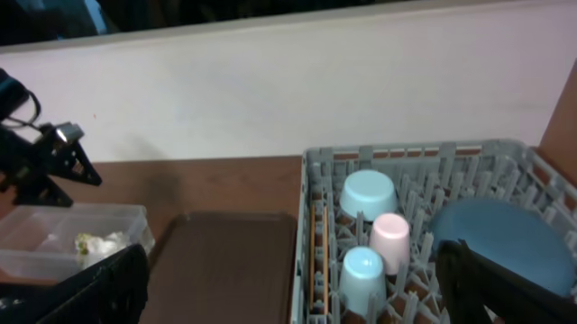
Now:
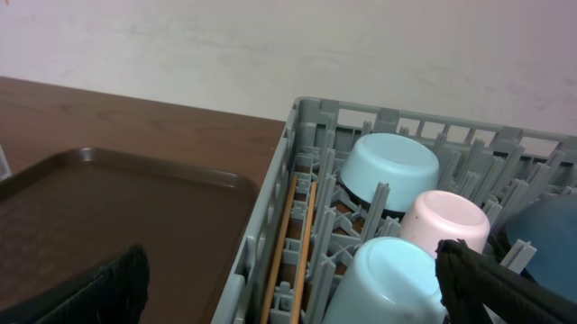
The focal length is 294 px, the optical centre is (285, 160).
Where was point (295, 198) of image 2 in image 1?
[315, 220]
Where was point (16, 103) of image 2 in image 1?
[121, 184]
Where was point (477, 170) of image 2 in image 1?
[432, 173]
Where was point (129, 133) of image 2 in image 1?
[201, 192]
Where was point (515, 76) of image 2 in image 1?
[452, 98]
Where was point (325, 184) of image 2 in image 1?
[329, 216]
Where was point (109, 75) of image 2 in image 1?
[170, 148]
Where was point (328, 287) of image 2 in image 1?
[336, 274]
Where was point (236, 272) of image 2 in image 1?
[296, 275]
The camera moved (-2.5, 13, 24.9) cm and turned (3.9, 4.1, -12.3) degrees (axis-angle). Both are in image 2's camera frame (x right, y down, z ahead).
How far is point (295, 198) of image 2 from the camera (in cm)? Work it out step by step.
In image 1: (315, 220)
Lens distortion: small
Corrected for the turn = (315, 220) rotated by (-3.9, -4.1, 12.3) degrees = (279, 244)
Shift in y = 244 − 198 = 46 px
Pixels from centre = 244 − 160 = 84 px
Depth = (focal length × move down − pixels from centre × move ahead) / shift = (294 × 13 − 84 × 24.9) / 46 = (3822 − 2091.6) / 46 = 1730.4 / 46 = 37.6 cm
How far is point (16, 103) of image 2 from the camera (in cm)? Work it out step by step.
In image 1: (121, 184)
Lens distortion: small
Corrected for the turn = (121, 184) rotated by (-3.9, -4.1, 12.3) degrees = (88, 166)
Shift in x = 88 − 16 = 72 px
Pixels from centre = 88 − 285 = -197 px
Depth = (focal length × move right − pixels from centre × move ahead) / shift = (294 × (-2.5) − (-197) × 24.9) / 72 = (-735 − (-4905.3)) / 72 = 4170.3 / 72 = 57.9 cm
